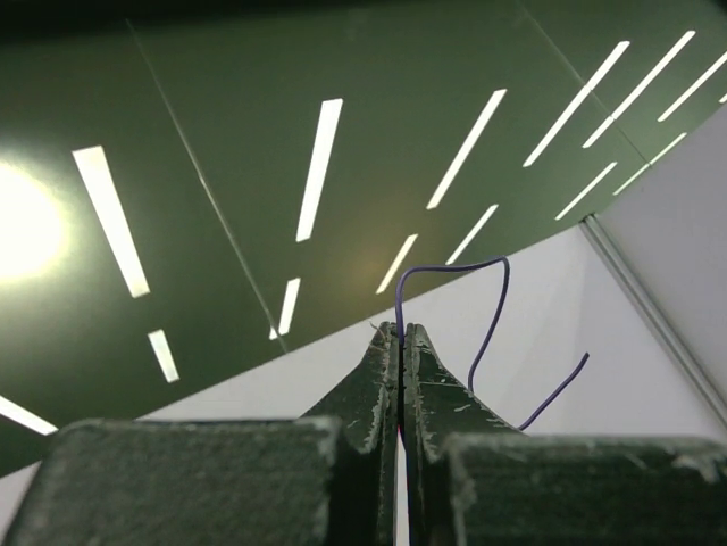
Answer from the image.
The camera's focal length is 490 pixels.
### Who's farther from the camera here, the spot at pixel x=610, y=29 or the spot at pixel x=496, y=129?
From the camera's viewpoint, the farther of the spot at pixel x=610, y=29 and the spot at pixel x=496, y=129 is the spot at pixel x=610, y=29.

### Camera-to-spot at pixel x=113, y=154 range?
The estimated depth of the spot at pixel x=113, y=154 from the camera is 1.180 meters.

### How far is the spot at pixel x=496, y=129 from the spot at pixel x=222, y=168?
Straight-line distance, the spot at pixel x=496, y=129 to the spot at pixel x=222, y=168: 0.821 meters.

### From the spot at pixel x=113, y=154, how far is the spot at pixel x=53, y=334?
In the real scene, the spot at pixel x=113, y=154 and the spot at pixel x=53, y=334 are separated by 0.424 meters, point to point.

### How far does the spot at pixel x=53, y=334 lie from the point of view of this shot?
Relative to the camera, the spot at pixel x=53, y=334 sits at a depth of 1.081 meters.

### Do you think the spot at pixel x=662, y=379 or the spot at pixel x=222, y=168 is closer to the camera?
Looking at the spot at pixel x=662, y=379 and the spot at pixel x=222, y=168, what sits nearer the lens is the spot at pixel x=662, y=379.

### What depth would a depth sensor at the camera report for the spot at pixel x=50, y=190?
The depth of the spot at pixel x=50, y=190 is 1.148 meters.

